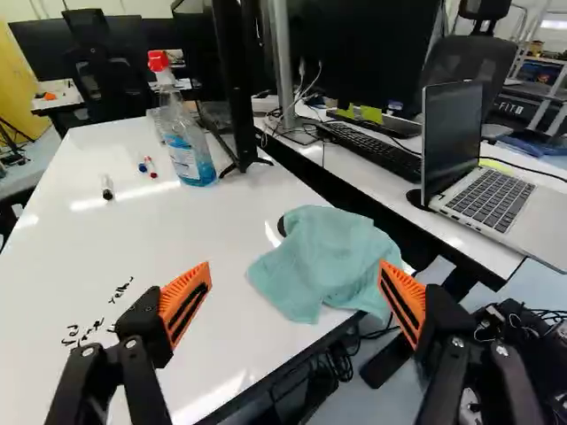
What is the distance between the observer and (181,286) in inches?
5.61

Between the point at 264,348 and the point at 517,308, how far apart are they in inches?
45.66

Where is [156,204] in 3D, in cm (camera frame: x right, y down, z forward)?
(-30.1, -3.8, 46.9)

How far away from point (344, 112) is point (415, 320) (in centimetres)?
74.2

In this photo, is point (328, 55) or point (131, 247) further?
point (328, 55)

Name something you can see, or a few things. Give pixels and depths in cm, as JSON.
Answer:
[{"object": "crumpled green towel", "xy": [328, 261], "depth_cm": 28.7}, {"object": "black monitor", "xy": [235, 88], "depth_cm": 39.7}, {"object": "table", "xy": [116, 235], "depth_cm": 39.5}, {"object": "white top bearing black handwriting", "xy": [84, 332], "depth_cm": 25.9}]

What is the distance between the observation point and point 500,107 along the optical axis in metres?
2.53

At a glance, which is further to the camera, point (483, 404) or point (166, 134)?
point (166, 134)

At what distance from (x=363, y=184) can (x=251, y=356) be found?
435 mm

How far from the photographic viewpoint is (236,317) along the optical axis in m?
0.28

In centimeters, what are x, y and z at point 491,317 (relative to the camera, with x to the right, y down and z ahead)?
(82.3, 39.8, 85.4)

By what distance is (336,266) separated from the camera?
28.3 cm

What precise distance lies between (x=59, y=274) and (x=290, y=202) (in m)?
0.41

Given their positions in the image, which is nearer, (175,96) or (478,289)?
(175,96)

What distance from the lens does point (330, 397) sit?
0.81 m

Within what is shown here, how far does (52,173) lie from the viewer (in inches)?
22.70

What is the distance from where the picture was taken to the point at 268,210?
45.3 centimetres

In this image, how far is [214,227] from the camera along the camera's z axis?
411 mm
